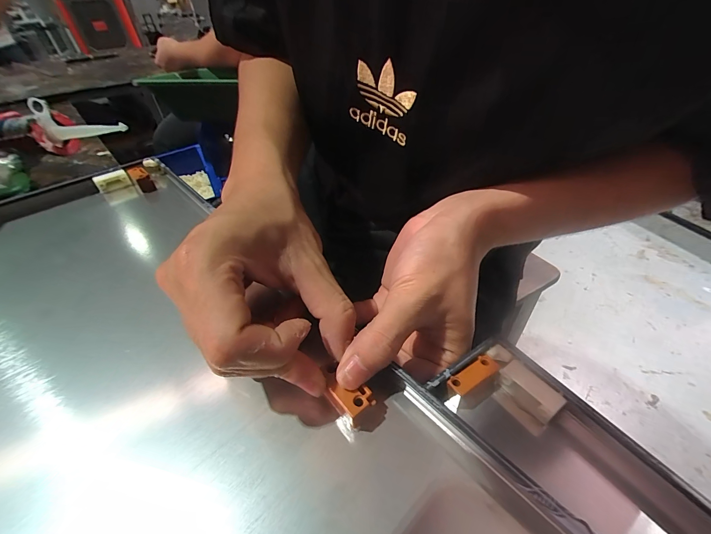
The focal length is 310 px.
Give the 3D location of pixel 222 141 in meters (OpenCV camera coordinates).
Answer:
(-0.362, -0.342, 0.852)

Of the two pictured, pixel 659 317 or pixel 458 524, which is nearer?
pixel 458 524

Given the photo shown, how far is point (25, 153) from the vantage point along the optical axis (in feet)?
1.372

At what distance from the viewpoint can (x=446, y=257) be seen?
0.181 metres

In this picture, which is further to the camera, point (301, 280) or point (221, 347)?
point (301, 280)

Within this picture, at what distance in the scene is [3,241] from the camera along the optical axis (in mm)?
311

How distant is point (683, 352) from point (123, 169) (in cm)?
149.7

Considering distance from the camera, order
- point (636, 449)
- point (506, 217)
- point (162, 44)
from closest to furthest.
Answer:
point (636, 449)
point (506, 217)
point (162, 44)

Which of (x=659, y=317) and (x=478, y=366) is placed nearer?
(x=478, y=366)

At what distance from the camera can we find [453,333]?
187mm

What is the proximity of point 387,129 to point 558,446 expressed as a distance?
0.351 m

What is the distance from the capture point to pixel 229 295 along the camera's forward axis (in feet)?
0.425

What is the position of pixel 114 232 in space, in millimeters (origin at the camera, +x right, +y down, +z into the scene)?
(-363, -52, 471)

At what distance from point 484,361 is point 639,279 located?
1.479 m

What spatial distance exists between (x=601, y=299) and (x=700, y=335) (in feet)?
0.915

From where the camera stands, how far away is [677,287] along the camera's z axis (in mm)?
1196

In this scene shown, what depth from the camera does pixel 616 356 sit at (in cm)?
99.7

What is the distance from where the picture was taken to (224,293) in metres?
0.129

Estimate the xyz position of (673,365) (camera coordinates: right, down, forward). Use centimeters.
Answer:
(98.8, 30.4, 97.0)

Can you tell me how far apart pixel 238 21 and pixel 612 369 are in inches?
48.87

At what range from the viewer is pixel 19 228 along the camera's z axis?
318mm

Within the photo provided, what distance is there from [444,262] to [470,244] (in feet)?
0.080

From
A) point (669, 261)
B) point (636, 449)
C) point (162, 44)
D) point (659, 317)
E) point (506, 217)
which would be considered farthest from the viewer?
point (669, 261)
